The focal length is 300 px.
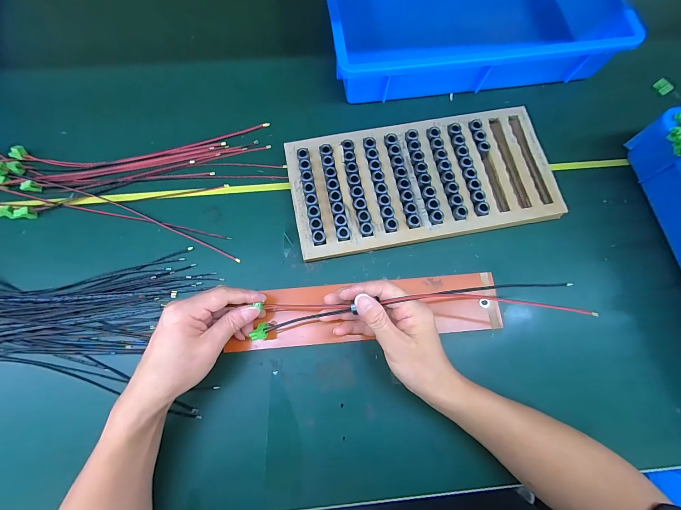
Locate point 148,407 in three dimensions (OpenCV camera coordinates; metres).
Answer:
(-0.175, 0.139, 0.275)

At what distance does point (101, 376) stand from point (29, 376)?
0.13m

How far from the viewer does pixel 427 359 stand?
292 millimetres

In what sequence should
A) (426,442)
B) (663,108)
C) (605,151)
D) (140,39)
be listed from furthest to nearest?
(140,39) > (605,151) > (663,108) > (426,442)

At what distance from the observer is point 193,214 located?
421 mm

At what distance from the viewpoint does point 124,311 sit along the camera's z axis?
38.2cm

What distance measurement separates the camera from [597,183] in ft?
1.46

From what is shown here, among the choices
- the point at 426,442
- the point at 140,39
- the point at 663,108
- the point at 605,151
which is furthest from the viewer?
the point at 140,39

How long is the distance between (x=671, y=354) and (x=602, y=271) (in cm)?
12.1

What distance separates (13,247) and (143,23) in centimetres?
40.7

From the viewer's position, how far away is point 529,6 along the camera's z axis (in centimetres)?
52.6

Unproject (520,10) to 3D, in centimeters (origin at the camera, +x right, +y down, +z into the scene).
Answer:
(31.7, -43.2, 53.2)

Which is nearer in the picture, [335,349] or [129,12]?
[335,349]

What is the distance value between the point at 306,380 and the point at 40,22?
2.329 ft

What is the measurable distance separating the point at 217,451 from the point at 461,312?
13.11 inches

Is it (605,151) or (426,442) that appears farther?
(605,151)

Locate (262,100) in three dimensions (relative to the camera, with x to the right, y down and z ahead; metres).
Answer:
(-0.121, -0.240, 0.470)

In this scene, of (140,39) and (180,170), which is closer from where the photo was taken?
(180,170)

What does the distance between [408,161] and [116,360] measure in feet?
1.49

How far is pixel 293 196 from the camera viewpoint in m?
0.41

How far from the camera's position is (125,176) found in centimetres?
43.3

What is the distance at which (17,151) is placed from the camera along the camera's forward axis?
0.43 meters

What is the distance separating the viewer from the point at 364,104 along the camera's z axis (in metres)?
0.48
